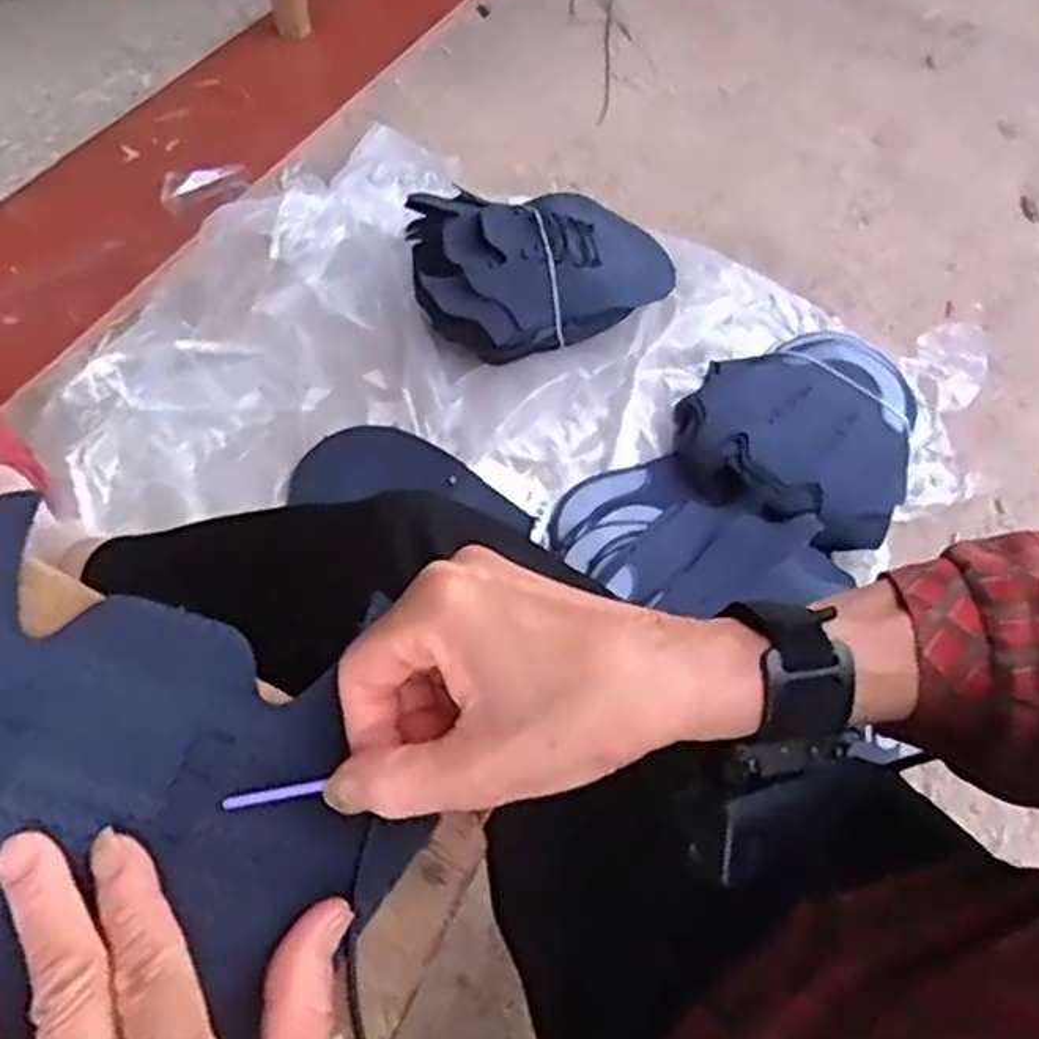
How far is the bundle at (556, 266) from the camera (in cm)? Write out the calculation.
Endpoints: (412, 277), (675, 277)
Actual span ~ 28.0 cm
Span in the image = 675 - 412 = 263 px
Focal length ~ 920 px
Depth = focal length * actual span / span in the image = 920 * 28.0 / 263 = 97.9 cm
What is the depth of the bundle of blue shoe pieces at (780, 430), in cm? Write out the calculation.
Endpoints: (672, 445), (911, 447)
Actual span ~ 25.0 cm
Span in the image = sqrt((911 - 672)**2 + (447 - 445)**2) = 239 px
Depth = focal length * actual span / span in the image = 920 * 25.0 / 239 = 96.2 cm
